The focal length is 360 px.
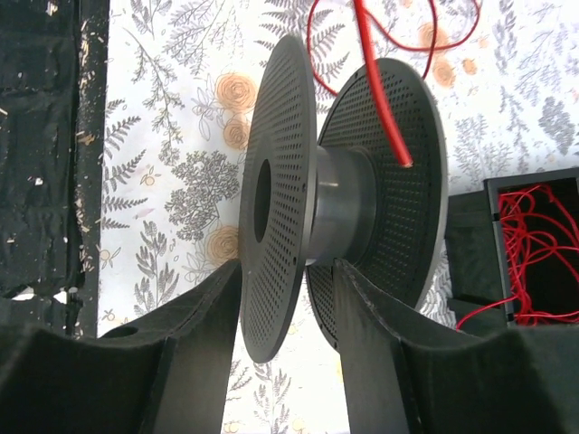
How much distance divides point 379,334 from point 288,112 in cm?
13.1

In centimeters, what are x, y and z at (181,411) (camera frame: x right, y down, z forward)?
(-2.2, 3.8, 7.0)

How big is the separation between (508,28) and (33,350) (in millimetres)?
554

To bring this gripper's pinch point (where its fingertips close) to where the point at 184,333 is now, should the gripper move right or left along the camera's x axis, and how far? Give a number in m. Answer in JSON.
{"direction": "left", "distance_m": 0.020}

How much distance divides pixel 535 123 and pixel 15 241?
0.563m

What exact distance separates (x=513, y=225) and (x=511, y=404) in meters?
0.427

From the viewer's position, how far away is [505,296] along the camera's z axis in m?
0.309

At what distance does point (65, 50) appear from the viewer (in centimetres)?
30.4

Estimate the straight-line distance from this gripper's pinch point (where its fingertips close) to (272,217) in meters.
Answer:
0.044

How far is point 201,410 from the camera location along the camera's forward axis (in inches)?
3.28

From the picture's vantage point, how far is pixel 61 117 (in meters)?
0.300

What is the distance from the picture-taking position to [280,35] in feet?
1.153

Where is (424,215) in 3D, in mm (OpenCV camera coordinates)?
(63, -3, 166)

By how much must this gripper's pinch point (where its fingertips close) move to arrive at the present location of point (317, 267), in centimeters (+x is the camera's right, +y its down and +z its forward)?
(2.2, 1.7, 12.6)

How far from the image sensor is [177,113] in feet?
1.051

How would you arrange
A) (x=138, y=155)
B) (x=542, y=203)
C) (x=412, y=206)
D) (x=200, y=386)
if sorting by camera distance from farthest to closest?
1. (x=542, y=203)
2. (x=138, y=155)
3. (x=412, y=206)
4. (x=200, y=386)

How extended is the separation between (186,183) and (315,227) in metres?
0.158

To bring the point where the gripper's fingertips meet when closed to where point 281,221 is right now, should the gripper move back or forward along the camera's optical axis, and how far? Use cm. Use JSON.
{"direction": "forward", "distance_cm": 2.0}

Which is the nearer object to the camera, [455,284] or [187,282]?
[187,282]

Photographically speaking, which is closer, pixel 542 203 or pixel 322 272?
pixel 322 272

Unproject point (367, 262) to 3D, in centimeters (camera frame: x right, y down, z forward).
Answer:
(4.7, 2.5, 21.3)

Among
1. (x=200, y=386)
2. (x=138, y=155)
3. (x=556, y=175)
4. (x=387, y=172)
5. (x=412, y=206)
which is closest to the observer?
(x=200, y=386)

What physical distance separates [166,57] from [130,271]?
0.195m

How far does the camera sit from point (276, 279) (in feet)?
0.558

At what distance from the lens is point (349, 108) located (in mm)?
257

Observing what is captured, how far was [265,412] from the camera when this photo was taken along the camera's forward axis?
32.5 cm

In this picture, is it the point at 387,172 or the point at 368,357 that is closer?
the point at 368,357
